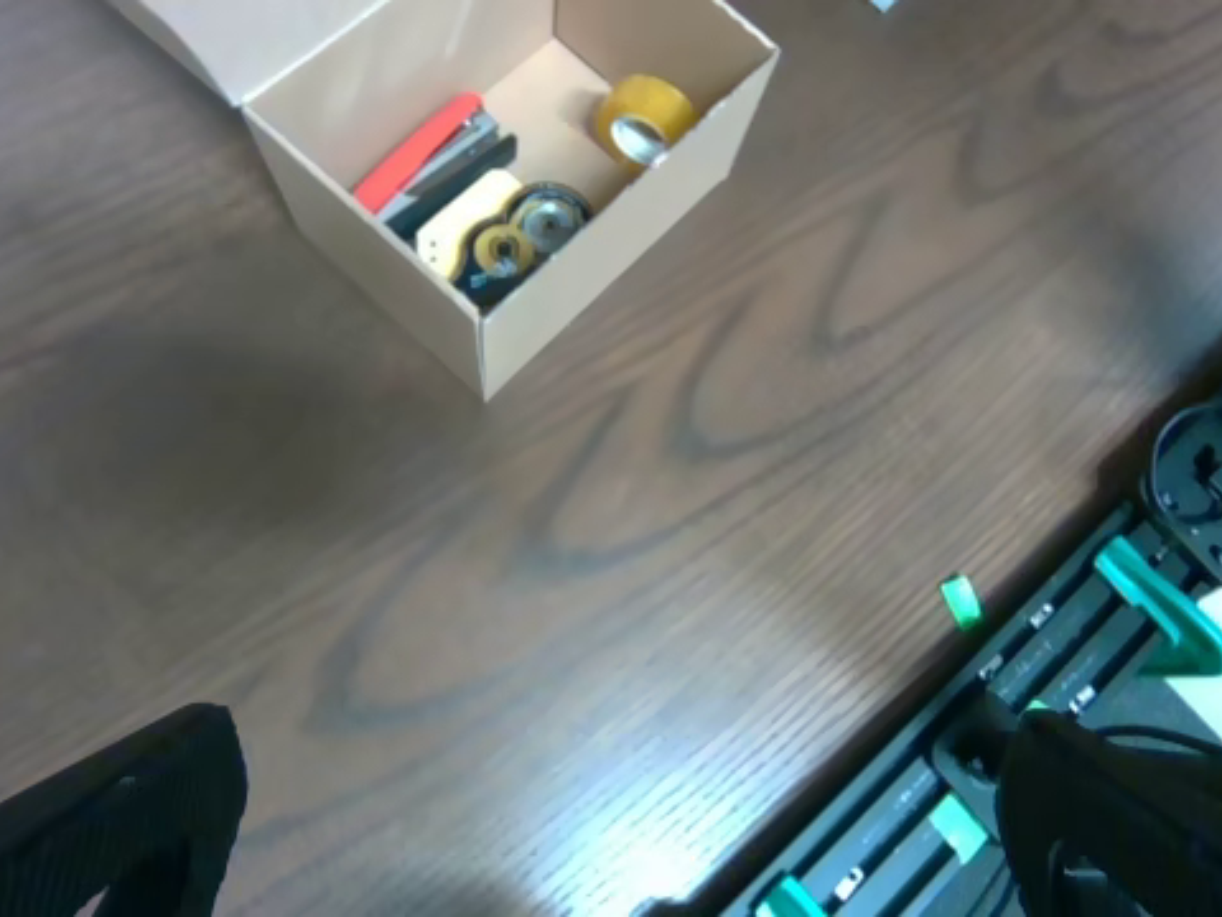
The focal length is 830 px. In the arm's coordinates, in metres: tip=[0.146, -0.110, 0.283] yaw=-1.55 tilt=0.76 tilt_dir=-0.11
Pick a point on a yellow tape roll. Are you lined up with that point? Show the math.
Yellow tape roll: at (645, 113)
Going straight down, the gripper lands at: (531, 718)
Error right in the image ≈ 0.045 m
Error up in the image ≈ 0.288 m
Image right, in the arm's axes = (cos(yaw), sin(yaw)) = (cos(-1.55), sin(-1.55)) = (0.021, -1.000)
Image up, in the arm's axes = (-sin(yaw), cos(yaw)) = (1.000, 0.021)
Move = error right · image right + error up · image up = 0.045 · (0.021, -1.000) + 0.288 · (1.000, 0.021) = (0.289, -0.039) m
Goal = tip + move = (0.146, -0.110) + (0.289, -0.039) = (0.435, -0.149) m
Length of the move = √(0.289² + (-0.039)²) = 0.292 m
Lined up (within 0.02 m)? 0.292 ≥ 0.02, so no
